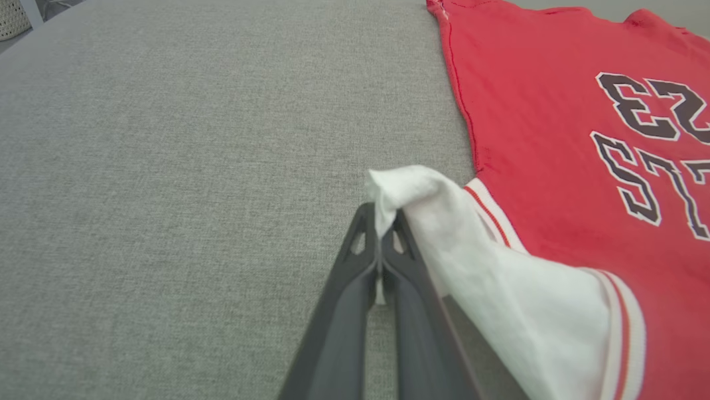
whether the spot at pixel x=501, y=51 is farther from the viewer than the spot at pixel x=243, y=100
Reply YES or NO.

YES

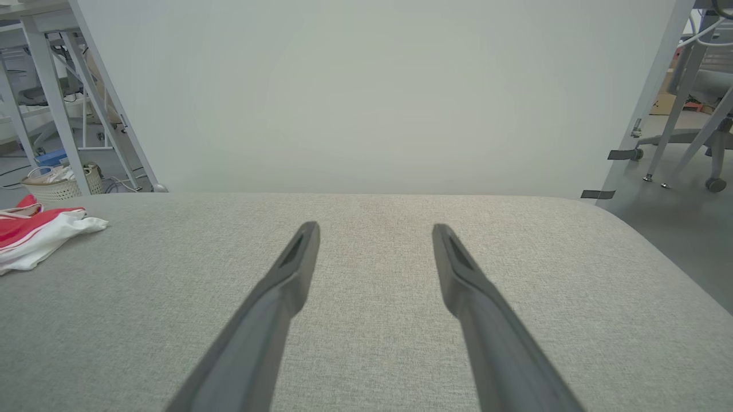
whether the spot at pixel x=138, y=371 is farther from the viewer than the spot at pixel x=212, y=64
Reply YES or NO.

NO

